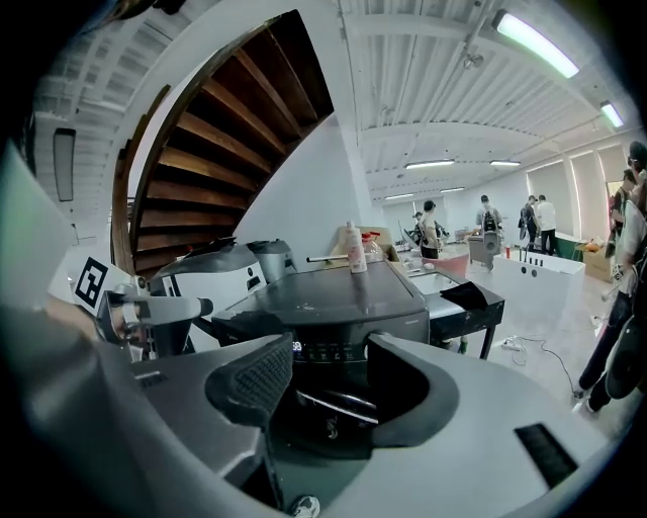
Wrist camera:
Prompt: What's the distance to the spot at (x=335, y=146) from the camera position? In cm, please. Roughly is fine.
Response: 155 cm

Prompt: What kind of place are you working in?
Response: A large, white indoor workspace.

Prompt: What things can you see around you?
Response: A staircase, a dark table, a bottle, people, ceiling lights, a black-and-white marker and a cable.

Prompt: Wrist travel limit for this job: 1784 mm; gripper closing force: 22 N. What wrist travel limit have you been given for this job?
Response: The wrist travel limit is 1784 mm.

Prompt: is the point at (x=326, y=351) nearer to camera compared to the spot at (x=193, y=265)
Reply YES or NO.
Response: YES

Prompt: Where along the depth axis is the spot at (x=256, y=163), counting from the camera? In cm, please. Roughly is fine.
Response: 137 cm

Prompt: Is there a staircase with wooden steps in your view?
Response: Yes, a staircase with wooden steps rises on the left.

